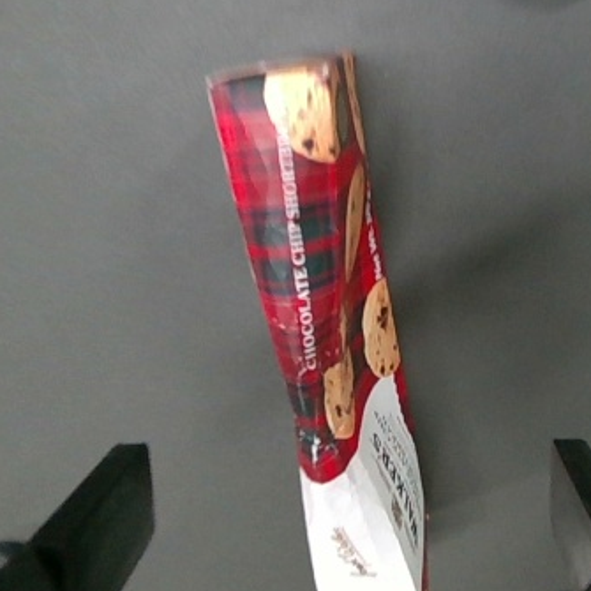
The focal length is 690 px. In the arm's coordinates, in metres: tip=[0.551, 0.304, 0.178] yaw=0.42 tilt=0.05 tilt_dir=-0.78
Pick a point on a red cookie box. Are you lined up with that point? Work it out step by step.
Red cookie box: at (321, 320)
Where the gripper would land: (359, 293)
Offset right in the image ≈ -0.011 m
Offset up in the image ≈ 0.004 m
Image right, in the arm's axes = (cos(yaw), sin(yaw)) = (cos(0.42), sin(0.42)) = (0.913, 0.408)
Image up, in the arm's axes = (-sin(yaw), cos(yaw)) = (-0.408, 0.913)
Move = offset right · image right + offset up · image up = -0.011 · (0.913, 0.408) + 0.004 · (-0.408, 0.913) = (-0.012, -0.001) m
Goal = tip + move = (0.551, 0.304) + (-0.012, -0.001) = (0.539, 0.303) m
Length of the move = √((-0.012)² + (-0.001)²) = 0.012 m
Lined up (within 0.02 m)? 0.012 < 0.02, so yes
